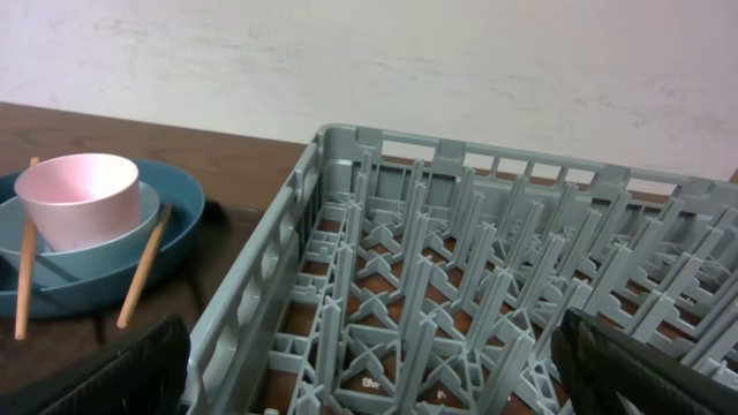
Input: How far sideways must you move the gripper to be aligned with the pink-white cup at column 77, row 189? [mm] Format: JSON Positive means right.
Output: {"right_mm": -232}
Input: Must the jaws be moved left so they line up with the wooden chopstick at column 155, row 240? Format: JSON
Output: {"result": true}
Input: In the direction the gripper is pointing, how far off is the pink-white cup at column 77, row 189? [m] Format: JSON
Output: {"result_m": 0.202}
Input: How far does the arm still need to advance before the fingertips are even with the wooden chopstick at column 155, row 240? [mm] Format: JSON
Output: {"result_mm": 175}
